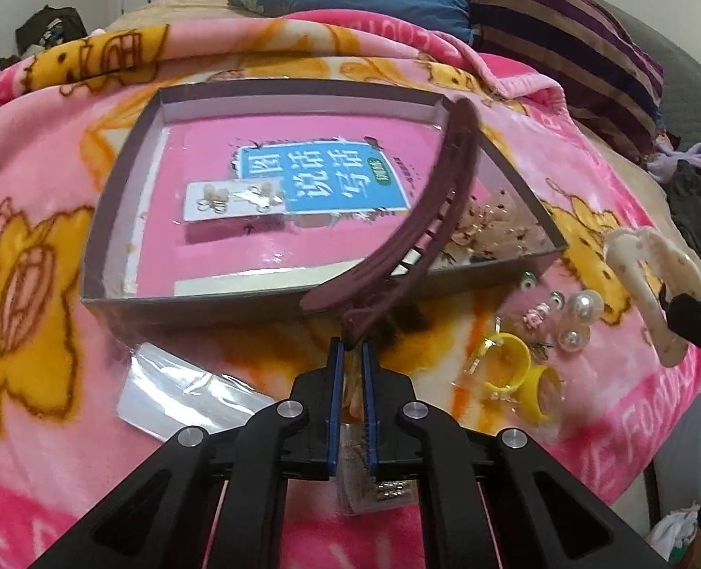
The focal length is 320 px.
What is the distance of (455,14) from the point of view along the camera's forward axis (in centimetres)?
45.1

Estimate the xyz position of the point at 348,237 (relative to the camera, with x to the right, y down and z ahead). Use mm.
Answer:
(-1, -30, 205)

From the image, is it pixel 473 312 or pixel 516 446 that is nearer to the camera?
pixel 516 446

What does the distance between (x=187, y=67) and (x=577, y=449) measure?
0.563m

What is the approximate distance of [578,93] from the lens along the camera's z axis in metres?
0.480

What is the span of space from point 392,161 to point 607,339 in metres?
0.245

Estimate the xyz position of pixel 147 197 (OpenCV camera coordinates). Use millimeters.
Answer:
(-147, -62, 191)

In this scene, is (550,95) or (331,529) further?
(550,95)

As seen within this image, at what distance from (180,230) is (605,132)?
888mm

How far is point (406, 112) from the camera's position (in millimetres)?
314

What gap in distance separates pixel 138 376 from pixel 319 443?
0.329 ft

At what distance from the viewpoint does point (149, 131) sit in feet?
0.674

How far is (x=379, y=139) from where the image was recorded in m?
0.282

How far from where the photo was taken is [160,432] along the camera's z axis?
0.369 ft

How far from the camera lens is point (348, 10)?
38.2 cm

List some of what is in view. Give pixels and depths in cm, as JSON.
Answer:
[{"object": "box", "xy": [108, 212], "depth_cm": 14.5}]

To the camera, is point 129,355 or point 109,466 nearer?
point 109,466

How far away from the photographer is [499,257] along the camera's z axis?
0.188 meters
